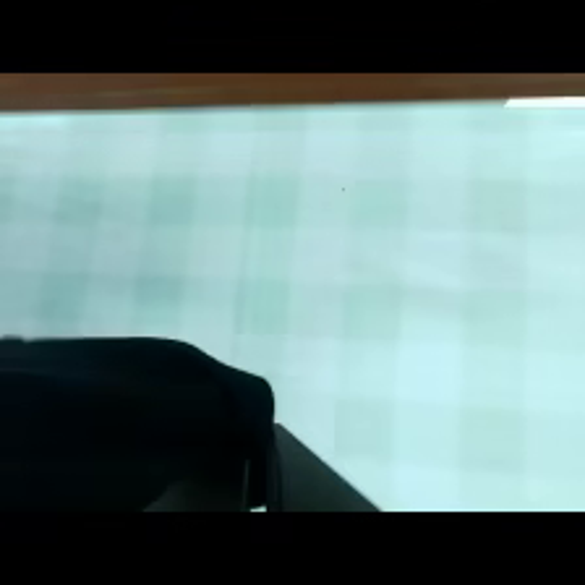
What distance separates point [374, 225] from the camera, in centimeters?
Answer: It's roughly 43.4 cm from the lens.
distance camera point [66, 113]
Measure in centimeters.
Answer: Estimated at 50.8 cm.
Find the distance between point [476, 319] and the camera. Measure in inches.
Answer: Roughly 15.9 in.
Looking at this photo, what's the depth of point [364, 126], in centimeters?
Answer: The camera is 44.8 cm from point [364, 126].
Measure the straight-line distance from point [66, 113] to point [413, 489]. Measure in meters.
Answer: 0.406 m
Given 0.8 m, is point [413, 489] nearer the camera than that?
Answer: yes
